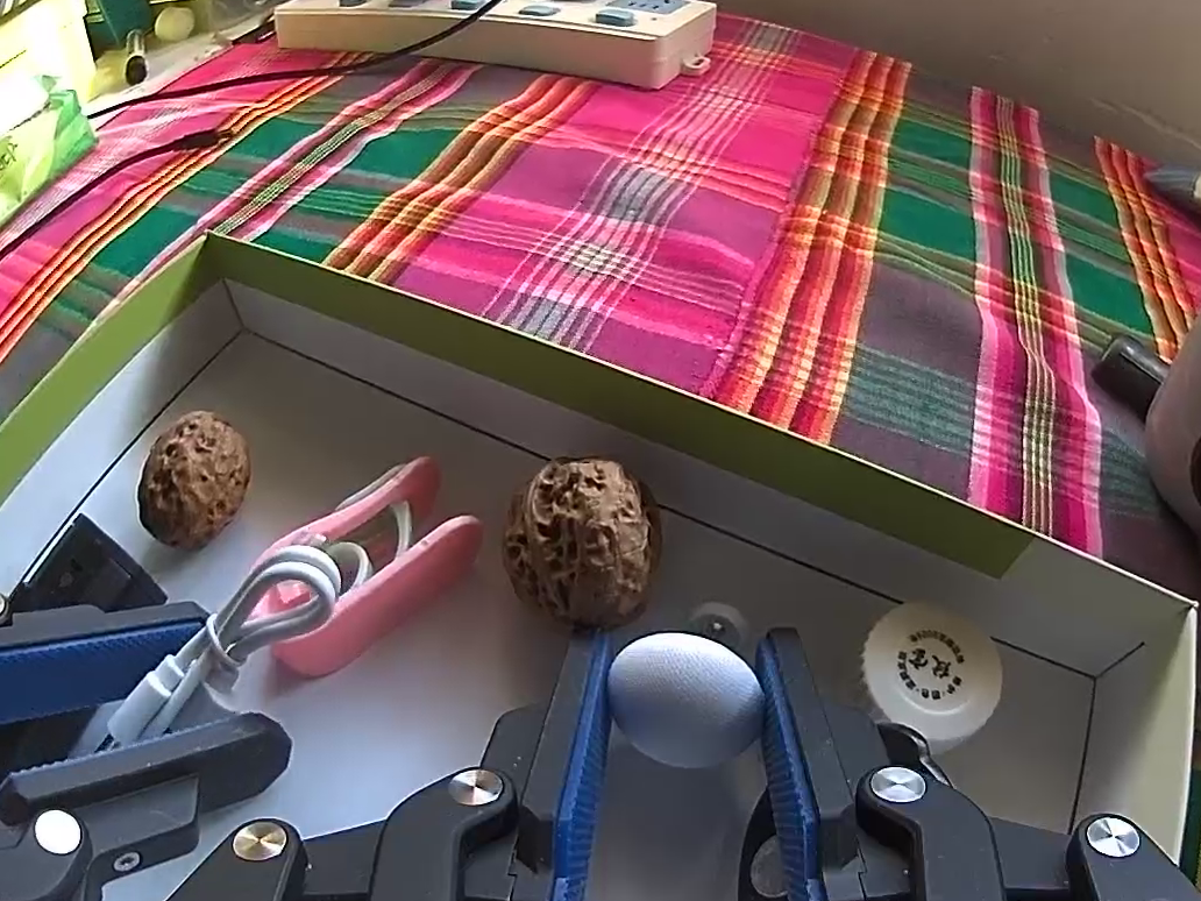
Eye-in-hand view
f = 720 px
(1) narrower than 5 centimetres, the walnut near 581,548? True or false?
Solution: True.
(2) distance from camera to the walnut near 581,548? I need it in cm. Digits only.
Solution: 12
